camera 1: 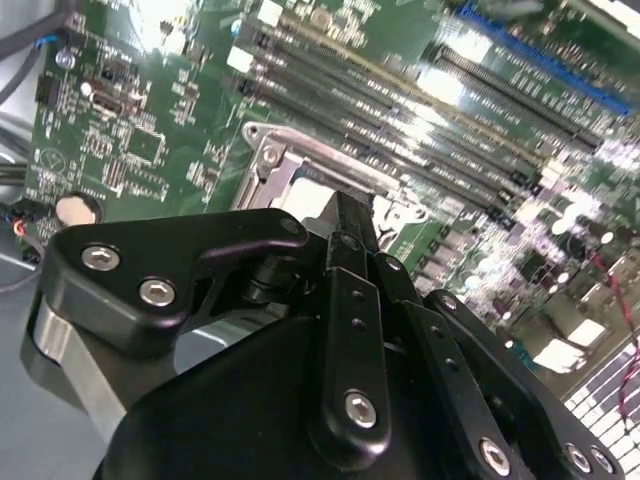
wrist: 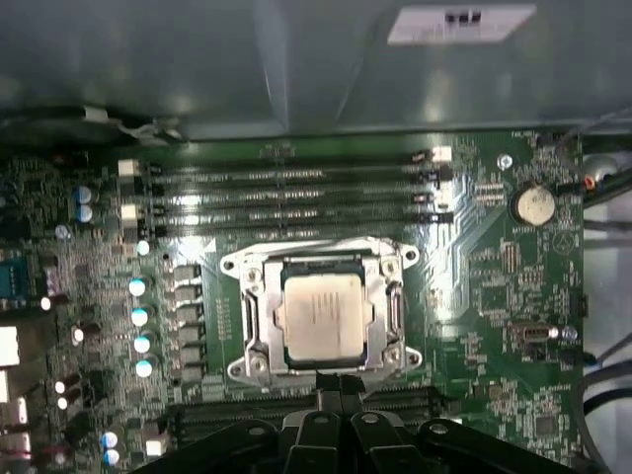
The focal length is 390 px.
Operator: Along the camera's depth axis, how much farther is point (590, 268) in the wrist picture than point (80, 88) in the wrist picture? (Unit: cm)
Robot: 9.9
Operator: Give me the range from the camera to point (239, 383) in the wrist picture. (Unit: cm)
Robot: 20.9
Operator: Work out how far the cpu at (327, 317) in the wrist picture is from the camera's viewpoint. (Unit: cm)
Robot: 20.1
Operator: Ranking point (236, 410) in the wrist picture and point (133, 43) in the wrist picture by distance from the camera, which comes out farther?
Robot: point (236, 410) in the wrist picture
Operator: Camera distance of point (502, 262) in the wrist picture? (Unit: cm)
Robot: 21.3
